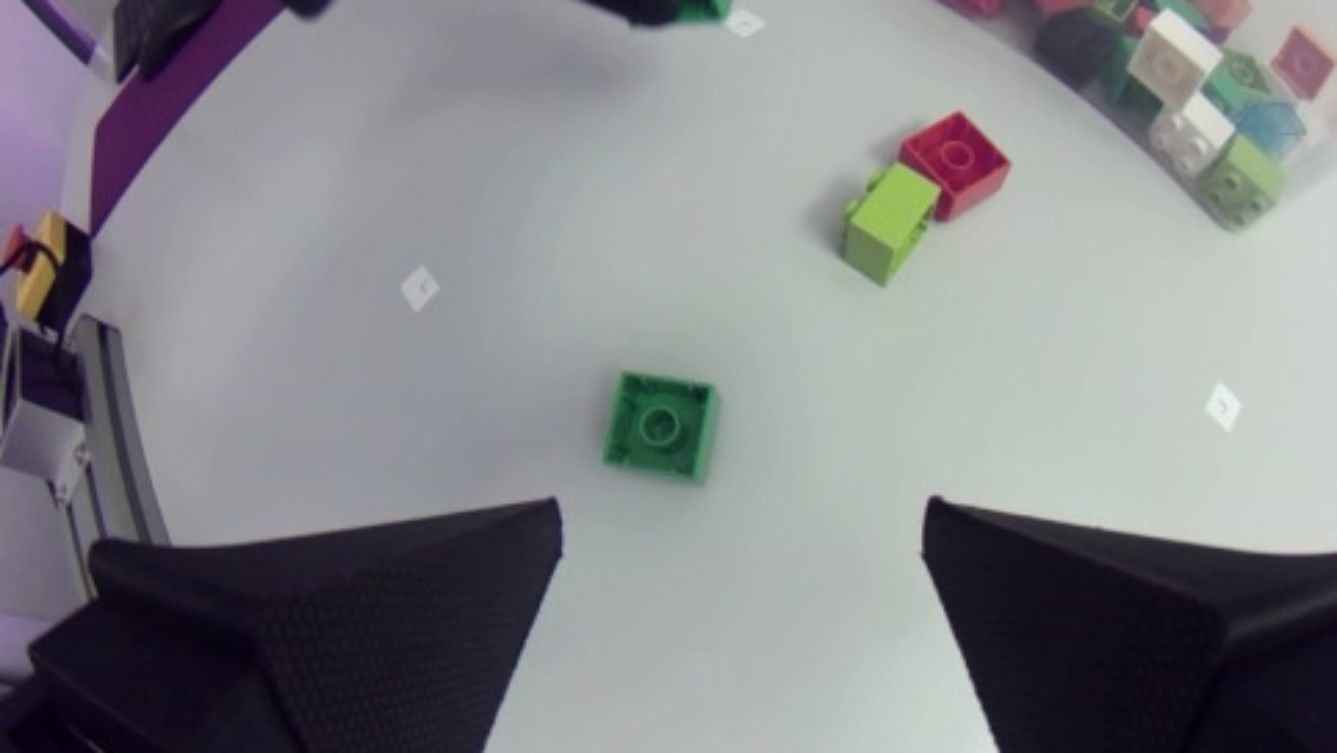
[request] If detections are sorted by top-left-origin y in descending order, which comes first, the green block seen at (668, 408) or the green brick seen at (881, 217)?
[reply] The green block
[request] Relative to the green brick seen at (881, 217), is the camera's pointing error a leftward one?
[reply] Yes
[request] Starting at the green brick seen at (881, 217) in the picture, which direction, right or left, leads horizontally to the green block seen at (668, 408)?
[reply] Left
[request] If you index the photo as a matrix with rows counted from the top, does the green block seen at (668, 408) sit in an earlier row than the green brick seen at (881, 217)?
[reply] No
